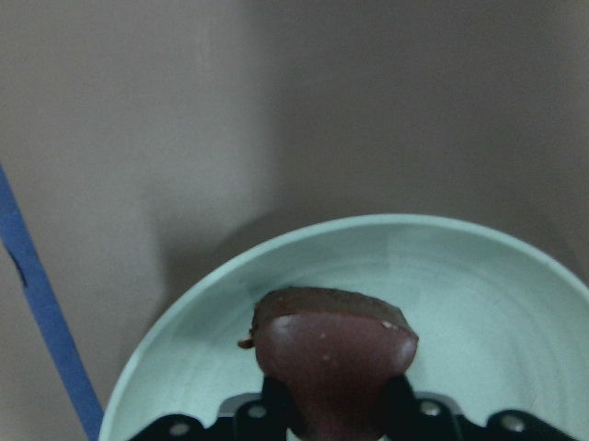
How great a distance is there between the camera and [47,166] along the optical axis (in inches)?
5.76

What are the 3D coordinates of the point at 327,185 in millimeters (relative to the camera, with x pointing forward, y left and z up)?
(154, -10, 13)

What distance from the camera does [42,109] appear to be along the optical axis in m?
0.142

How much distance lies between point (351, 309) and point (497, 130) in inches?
3.31

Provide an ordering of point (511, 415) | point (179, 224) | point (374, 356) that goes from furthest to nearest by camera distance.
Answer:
point (179, 224)
point (374, 356)
point (511, 415)

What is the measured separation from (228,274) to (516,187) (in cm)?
11.1

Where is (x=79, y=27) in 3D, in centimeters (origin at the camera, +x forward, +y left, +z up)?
(13.8, 7.1, 6.3)

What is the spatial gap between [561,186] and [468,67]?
0.190ft

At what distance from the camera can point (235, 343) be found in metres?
0.159

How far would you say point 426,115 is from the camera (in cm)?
15.1

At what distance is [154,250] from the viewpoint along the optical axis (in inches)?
6.07

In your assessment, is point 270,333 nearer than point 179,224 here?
Yes

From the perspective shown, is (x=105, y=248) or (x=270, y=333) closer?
(x=270, y=333)

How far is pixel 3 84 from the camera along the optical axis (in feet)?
0.459

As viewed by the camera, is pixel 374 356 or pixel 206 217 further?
pixel 206 217

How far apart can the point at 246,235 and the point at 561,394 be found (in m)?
0.140

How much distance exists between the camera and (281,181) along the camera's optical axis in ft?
0.500

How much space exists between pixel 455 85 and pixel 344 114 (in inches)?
1.59

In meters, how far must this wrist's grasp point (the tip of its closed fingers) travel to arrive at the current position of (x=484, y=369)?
0.064

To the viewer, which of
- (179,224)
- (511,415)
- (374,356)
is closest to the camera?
(511,415)

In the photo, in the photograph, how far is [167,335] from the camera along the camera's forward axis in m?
0.139

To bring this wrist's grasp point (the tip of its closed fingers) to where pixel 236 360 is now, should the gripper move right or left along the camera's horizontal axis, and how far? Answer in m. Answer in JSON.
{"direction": "left", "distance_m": 0.035}

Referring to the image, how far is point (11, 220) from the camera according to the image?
0.149 meters

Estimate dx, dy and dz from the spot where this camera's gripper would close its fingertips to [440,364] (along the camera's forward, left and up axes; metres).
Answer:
(0.009, -0.045, 0.001)

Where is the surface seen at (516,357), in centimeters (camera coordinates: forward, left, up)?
(16.9, -8.7, -5.5)

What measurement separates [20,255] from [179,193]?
0.201 ft

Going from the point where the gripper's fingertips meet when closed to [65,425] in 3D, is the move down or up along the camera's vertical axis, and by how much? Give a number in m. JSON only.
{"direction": "down", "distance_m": 0.023}
